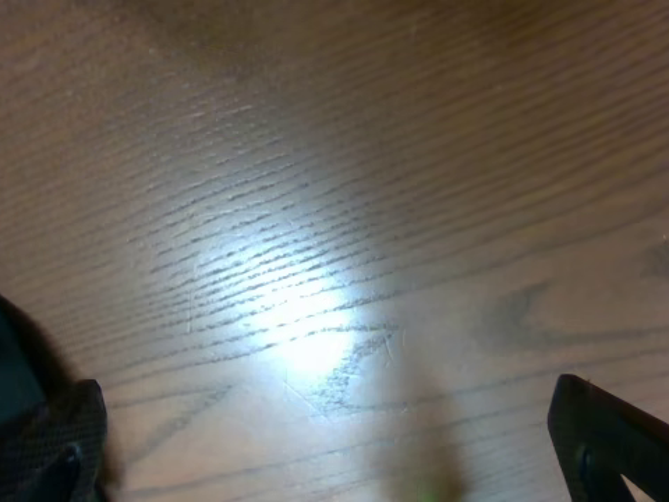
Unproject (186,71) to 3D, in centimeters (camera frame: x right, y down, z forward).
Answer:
(-5.5, -6.6, 16.4)

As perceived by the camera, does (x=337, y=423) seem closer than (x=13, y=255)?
No

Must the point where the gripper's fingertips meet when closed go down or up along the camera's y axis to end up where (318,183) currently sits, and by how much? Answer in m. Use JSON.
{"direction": "up", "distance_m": 0.062}

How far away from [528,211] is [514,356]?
0.253 ft

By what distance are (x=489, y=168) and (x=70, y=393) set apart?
6.51 inches

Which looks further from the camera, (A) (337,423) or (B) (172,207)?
(A) (337,423)

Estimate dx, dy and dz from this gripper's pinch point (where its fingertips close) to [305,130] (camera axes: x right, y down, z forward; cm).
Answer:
(-0.9, -8.1, 8.1)

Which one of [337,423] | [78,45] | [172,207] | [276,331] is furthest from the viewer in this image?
[337,423]

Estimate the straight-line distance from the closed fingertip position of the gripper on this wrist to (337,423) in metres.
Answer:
0.155

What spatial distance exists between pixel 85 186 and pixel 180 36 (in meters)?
0.070

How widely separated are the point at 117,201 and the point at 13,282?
0.209 ft

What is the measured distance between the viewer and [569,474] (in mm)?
90

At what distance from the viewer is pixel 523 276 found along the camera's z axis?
0.210m

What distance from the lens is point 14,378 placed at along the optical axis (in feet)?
0.661

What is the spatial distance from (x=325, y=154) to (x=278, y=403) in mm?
130

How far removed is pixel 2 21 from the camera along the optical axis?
0.503 feet

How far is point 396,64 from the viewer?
168 millimetres

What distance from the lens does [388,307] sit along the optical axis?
211 mm

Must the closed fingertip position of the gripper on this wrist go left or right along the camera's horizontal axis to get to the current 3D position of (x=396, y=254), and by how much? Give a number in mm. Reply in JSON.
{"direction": "right", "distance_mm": 30}

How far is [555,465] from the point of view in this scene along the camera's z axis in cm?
26.3

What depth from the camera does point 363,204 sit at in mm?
190

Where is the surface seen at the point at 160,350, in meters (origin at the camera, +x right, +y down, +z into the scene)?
(-0.083, 0.048, 0.213)

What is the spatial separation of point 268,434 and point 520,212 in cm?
16.8

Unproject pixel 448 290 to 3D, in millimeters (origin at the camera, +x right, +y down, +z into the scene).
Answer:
(52, 18, 210)

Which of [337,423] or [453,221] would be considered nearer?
[453,221]

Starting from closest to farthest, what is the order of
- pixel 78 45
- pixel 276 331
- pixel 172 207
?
1. pixel 78 45
2. pixel 172 207
3. pixel 276 331

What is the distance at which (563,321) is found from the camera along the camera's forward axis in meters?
0.221
